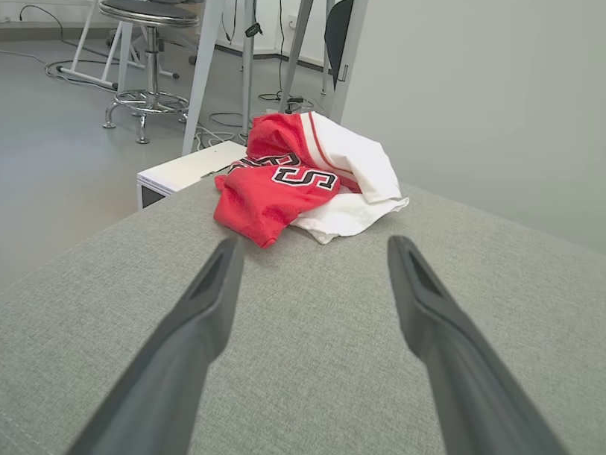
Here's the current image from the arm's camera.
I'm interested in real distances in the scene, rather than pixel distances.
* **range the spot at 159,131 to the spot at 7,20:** 186.7 cm
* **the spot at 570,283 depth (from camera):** 36.8 cm
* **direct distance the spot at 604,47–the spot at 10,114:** 193.6 cm
